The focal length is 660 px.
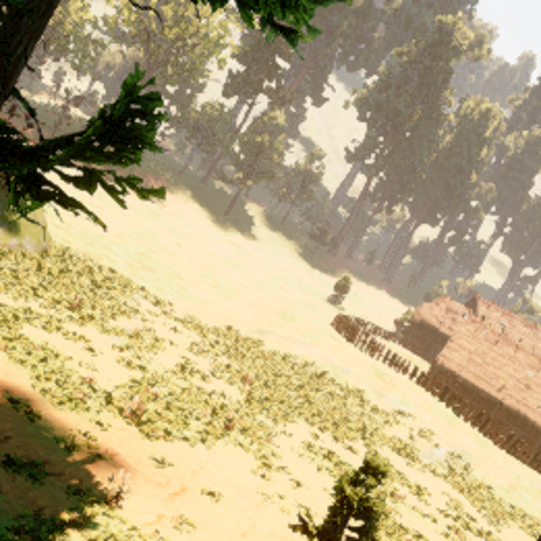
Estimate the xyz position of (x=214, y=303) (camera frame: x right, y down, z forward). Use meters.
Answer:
(-3.41, 2.03, 43.81)

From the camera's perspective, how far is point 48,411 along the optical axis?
19725mm

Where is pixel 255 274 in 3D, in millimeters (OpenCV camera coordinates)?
(-1047, 219, 63231)

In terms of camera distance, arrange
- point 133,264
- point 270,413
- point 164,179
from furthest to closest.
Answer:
point 164,179, point 133,264, point 270,413

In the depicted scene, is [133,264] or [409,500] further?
[133,264]

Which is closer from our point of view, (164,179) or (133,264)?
(133,264)

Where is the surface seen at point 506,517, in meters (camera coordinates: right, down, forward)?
(12.04, 12.32, 33.16)

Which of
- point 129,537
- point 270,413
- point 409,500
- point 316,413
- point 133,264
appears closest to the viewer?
point 129,537

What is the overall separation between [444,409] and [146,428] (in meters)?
26.0

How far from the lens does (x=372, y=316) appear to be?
73.1m

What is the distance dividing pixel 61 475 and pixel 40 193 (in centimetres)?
921

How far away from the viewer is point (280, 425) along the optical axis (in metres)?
28.4

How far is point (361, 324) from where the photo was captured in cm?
6121

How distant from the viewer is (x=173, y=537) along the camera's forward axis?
15.8 metres

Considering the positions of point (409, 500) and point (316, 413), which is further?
point (316, 413)

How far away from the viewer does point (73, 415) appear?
66.4ft

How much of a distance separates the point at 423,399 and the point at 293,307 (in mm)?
12226

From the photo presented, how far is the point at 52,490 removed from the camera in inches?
624

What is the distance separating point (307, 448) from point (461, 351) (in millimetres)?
31981

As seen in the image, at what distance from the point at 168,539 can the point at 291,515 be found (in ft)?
19.1

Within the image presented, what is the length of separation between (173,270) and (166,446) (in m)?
26.7

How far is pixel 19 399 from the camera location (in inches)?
770

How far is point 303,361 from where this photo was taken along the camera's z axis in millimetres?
39300
